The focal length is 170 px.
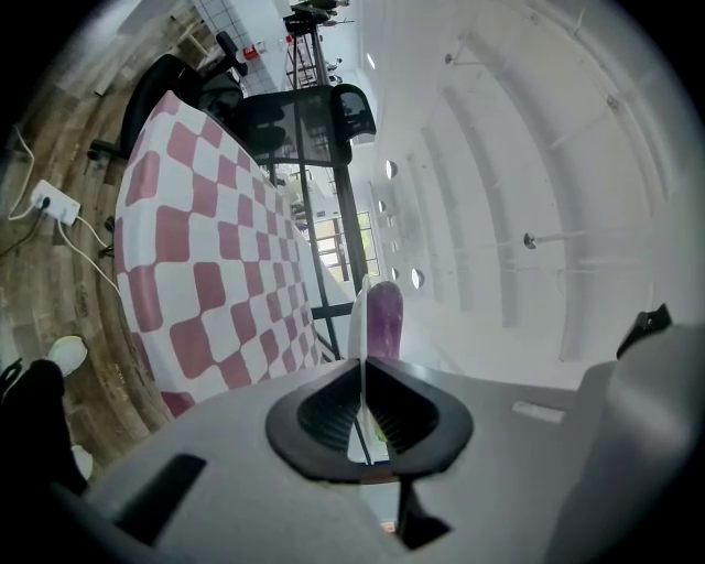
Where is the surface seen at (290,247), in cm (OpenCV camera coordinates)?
(-26.9, -14.0, 67.6)

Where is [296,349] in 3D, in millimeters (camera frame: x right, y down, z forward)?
(-202, 249, 550)

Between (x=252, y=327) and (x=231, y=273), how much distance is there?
5.41 inches

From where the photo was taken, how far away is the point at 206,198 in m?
0.25

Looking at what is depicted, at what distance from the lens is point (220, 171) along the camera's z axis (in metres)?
0.28

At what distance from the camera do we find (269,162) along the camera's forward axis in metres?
0.58

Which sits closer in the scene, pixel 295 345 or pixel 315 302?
pixel 295 345

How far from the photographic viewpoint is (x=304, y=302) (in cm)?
72.3

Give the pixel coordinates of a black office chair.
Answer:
[296,120]

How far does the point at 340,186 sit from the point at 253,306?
2.235ft

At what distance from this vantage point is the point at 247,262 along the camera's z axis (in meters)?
0.38

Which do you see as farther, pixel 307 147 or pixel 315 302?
pixel 315 302

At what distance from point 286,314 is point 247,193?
1.331 ft

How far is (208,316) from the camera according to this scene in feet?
0.78

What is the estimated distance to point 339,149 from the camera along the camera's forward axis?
2.078 feet

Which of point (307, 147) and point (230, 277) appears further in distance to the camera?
point (307, 147)

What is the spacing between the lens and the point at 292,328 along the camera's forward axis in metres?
0.56

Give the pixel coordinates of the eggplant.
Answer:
(383, 321)

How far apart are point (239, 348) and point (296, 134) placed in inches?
33.05
